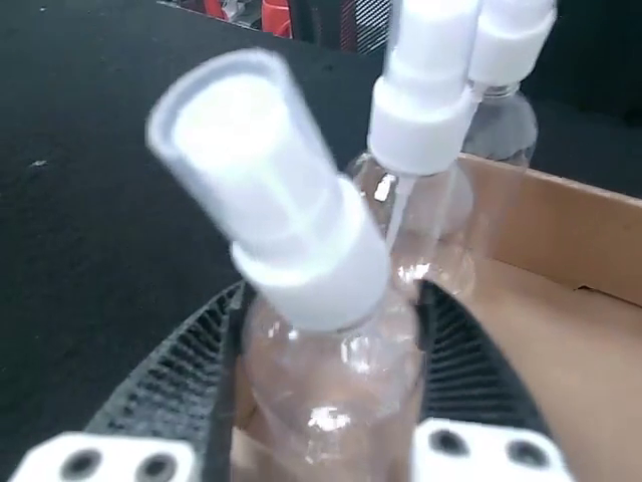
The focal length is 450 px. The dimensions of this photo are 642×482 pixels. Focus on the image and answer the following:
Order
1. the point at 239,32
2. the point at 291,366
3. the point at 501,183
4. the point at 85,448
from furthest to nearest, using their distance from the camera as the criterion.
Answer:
the point at 239,32
the point at 501,183
the point at 291,366
the point at 85,448

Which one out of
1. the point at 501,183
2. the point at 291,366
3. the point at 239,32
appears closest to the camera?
the point at 291,366

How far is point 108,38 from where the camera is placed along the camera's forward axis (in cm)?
38.9

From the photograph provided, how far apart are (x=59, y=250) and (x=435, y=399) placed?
215 millimetres

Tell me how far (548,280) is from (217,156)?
184mm

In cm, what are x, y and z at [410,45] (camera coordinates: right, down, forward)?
(1.9, -3.9, 9.3)

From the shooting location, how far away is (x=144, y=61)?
14.18 inches

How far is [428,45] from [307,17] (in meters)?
0.524

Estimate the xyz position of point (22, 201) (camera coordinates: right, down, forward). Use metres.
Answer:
(-0.168, -0.020, 0.261)

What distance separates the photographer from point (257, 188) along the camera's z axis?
0.073m

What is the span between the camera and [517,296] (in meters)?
0.204

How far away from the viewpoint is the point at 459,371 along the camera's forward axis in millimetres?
94

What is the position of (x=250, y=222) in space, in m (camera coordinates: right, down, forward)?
(-0.011, -0.002, 0.078)

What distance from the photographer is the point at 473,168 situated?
0.483 feet

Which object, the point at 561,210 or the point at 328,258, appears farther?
the point at 561,210

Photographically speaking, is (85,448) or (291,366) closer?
(85,448)

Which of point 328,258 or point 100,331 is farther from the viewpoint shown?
point 100,331

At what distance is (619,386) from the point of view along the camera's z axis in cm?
17.6

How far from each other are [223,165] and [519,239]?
0.549ft

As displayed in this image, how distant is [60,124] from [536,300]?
30.9 cm

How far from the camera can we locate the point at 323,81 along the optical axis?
33.0cm

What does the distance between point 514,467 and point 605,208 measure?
13.9 centimetres

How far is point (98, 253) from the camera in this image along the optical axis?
233 millimetres
